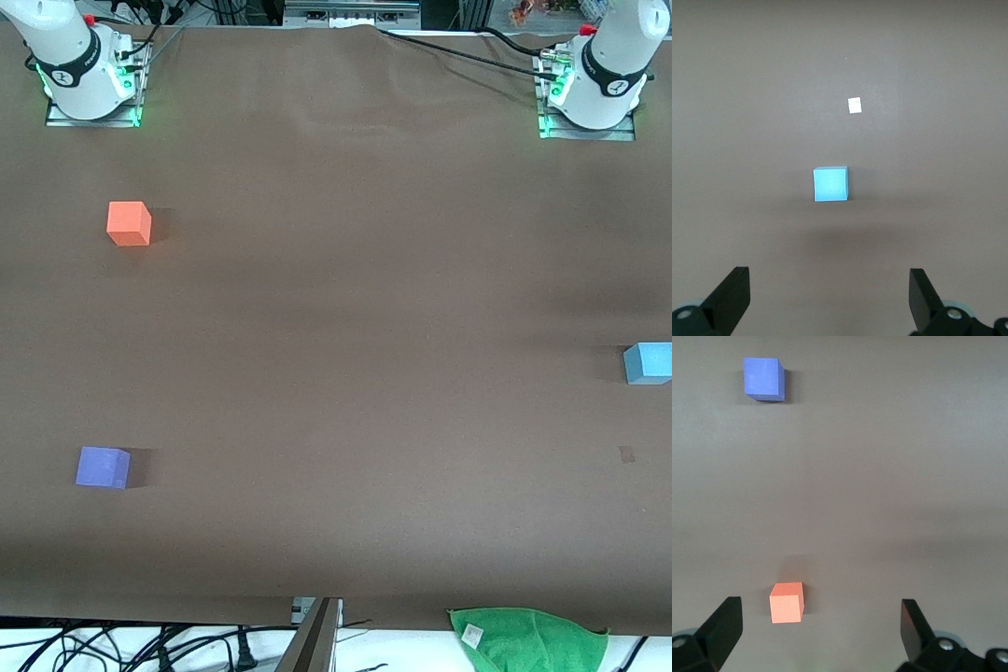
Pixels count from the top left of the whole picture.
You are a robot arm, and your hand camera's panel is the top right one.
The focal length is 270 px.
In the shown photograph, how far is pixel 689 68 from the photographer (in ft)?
1.836

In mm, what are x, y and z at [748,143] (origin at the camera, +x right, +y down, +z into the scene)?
(-189, -51, 567)

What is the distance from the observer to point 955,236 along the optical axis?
559 mm

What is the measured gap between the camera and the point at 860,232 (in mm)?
570

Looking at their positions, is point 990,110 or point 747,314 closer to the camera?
point 990,110

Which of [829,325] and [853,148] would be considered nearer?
[853,148]

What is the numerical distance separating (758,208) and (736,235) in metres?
0.079

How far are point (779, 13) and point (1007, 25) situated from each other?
17.56 inches

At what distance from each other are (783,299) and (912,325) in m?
0.289

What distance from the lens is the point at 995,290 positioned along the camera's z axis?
0.563m

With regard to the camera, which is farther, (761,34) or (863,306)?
(863,306)

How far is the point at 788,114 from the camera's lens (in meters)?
0.557

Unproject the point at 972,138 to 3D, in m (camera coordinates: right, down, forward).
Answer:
(0.268, -0.060, 0.539)

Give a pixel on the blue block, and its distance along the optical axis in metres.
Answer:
(831, 184), 0.504 metres

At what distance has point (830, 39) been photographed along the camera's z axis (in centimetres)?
53.8

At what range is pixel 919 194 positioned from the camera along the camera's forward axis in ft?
1.823

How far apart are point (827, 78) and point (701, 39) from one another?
0.265 meters

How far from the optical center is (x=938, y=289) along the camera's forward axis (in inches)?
22.48
